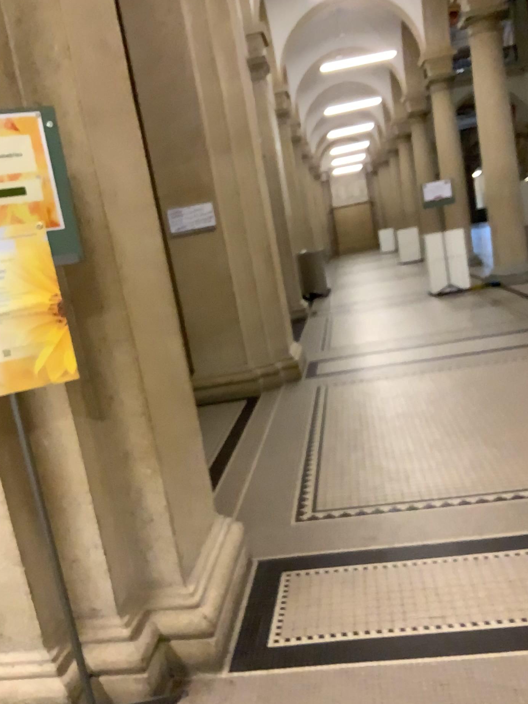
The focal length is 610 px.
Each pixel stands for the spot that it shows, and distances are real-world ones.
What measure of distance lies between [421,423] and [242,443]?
1245mm

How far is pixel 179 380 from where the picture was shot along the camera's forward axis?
238 cm

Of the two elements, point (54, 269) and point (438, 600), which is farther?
point (438, 600)

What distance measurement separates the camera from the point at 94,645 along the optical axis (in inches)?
77.8

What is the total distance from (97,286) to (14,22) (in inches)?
31.9

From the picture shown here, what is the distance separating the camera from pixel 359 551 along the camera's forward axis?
265 cm

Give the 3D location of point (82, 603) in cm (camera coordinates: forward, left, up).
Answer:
(200, 59, -82)

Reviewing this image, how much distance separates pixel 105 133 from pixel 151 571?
149 cm

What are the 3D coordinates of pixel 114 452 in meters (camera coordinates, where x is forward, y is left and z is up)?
(2.07, 0.50, -0.34)

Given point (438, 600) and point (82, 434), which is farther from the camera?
point (438, 600)

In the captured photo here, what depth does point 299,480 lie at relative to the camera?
3.53 meters

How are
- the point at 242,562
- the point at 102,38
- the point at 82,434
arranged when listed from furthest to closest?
the point at 242,562 → the point at 102,38 → the point at 82,434

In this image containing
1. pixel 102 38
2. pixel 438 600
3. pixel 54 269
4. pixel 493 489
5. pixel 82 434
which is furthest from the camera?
pixel 493 489

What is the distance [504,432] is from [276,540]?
1682 millimetres

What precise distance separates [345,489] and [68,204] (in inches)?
87.7

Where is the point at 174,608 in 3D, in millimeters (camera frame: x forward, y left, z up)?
(2086, 305, -870)

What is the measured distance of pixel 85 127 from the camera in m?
1.90

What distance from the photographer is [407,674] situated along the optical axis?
6.23ft

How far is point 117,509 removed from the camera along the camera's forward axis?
2080 mm

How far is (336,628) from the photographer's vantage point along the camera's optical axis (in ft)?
7.09

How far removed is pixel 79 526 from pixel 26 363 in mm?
638

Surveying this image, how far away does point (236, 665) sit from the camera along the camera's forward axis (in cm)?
209
